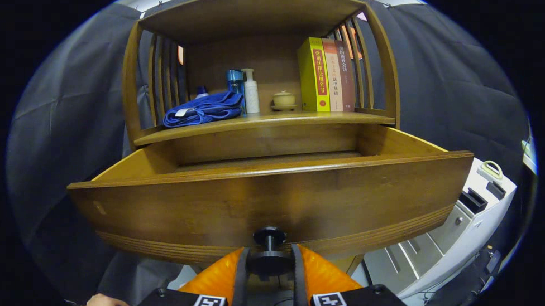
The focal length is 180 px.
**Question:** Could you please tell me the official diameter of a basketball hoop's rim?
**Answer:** 18 inches (about 46 cm)

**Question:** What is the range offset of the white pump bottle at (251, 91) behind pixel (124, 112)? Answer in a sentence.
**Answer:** How much farther the white pump bottle at (251, 91) is than pixel (124, 112) from the camera: 0.293m.

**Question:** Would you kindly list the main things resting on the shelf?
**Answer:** Blue cloth, bottles, small lidded pot, books

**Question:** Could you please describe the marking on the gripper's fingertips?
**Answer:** Black and white square patterns

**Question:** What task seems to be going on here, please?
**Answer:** The gripper seems to be opening or closing a drawer by its knob.

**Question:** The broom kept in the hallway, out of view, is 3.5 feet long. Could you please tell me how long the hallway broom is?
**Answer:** 3.5 feet

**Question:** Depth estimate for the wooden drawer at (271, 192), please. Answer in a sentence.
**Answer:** The picture puts the wooden drawer at (271, 192) at a depth of 0.137m.

